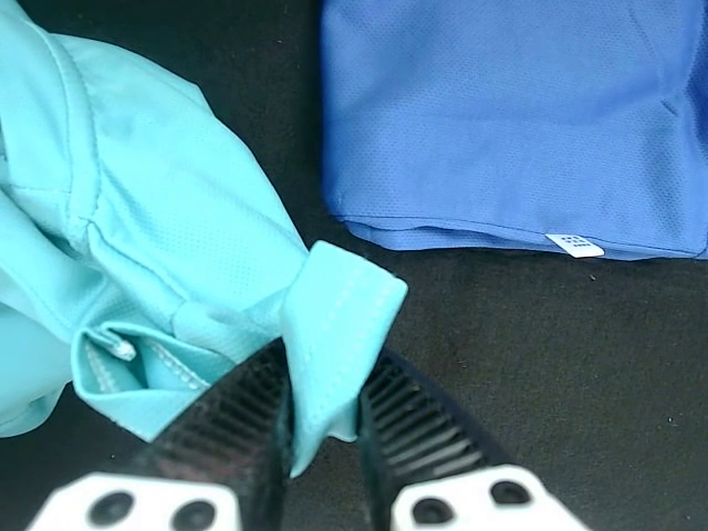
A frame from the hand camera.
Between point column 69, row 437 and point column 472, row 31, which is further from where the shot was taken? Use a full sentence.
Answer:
Of point column 472, row 31 and point column 69, row 437, the more remote from the camera is point column 69, row 437.
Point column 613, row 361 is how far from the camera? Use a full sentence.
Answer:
From where the picture was taken, point column 613, row 361 is about 0.254 m away.
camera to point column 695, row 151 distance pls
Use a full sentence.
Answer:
Point column 695, row 151 has a depth from the camera of 0.221 m.
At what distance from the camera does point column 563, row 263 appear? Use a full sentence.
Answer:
From the lens, point column 563, row 263 is about 0.241 m away.
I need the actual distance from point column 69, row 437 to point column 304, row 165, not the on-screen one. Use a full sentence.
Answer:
The direct distance between point column 69, row 437 and point column 304, row 165 works out to 0.173 m.
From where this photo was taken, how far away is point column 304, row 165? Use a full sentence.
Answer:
In this image, the depth of point column 304, row 165 is roughly 0.222 m.
